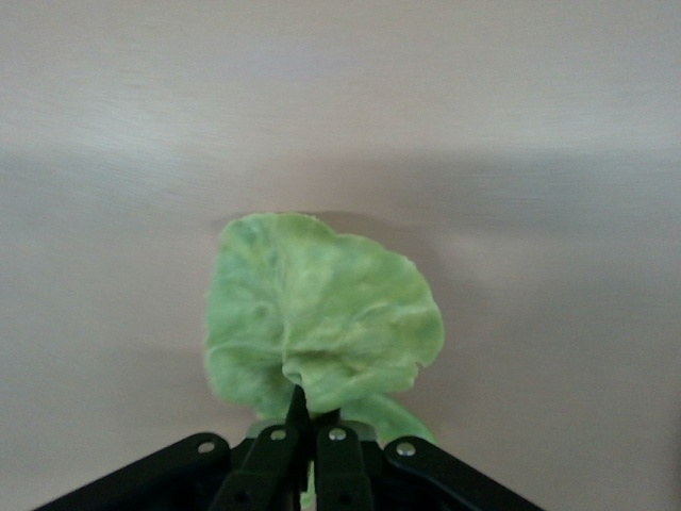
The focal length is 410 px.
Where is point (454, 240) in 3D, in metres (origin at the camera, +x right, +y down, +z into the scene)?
(0.043, -0.008, 0.161)

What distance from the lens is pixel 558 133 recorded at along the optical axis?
154mm

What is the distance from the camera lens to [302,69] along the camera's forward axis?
0.15 metres

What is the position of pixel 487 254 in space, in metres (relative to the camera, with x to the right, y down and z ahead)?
(0.057, -0.002, 0.163)

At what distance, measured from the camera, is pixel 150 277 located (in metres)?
0.16

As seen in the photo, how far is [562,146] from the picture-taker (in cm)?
15.5

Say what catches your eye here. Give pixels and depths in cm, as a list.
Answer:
- lettuce [320,325]: 13.1 cm

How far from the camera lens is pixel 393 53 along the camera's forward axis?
14.7 cm

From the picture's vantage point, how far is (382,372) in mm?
134

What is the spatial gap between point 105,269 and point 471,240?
0.470 feet

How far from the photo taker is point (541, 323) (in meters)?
0.17

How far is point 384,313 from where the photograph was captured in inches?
5.39

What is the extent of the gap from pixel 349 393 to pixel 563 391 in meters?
0.10

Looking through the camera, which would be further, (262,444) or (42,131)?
(42,131)

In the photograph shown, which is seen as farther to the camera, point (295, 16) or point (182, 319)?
point (182, 319)

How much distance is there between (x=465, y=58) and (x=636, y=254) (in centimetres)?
10.4

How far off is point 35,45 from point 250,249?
105 mm
